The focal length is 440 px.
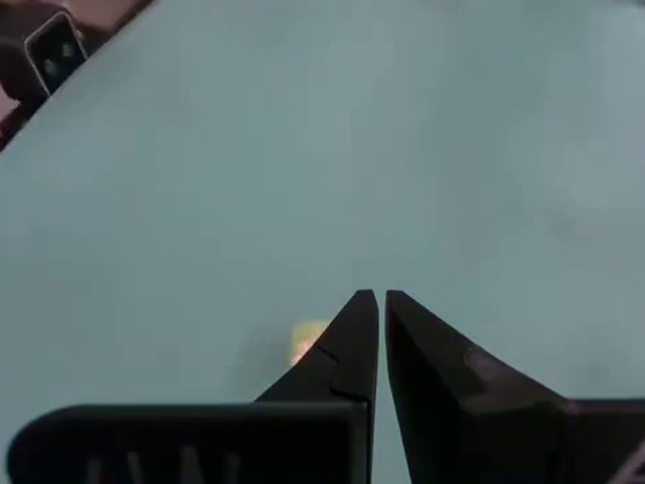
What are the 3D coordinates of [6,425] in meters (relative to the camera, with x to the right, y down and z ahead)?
(-0.129, 0.075, 0.185)

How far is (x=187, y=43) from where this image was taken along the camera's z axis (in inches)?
13.89

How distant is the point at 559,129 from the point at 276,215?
0.269 metres

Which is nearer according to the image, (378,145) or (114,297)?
(114,297)

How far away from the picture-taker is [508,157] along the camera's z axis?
0.336 metres

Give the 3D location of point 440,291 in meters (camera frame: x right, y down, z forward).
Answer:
(0.069, 0.029, 0.255)

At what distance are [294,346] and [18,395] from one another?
0.120 meters

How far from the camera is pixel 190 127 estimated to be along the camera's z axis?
0.301 metres

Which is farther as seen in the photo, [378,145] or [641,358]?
[378,145]

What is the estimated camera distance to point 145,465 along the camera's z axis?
0.118ft

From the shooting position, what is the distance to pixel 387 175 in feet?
0.999

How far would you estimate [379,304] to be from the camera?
229 millimetres

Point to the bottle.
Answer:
(308, 342)

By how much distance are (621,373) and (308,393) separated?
25.4 centimetres

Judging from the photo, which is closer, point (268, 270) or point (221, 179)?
point (268, 270)

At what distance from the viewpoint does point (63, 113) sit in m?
0.289

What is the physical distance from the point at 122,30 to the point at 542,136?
1.144 ft

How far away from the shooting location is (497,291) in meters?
0.261
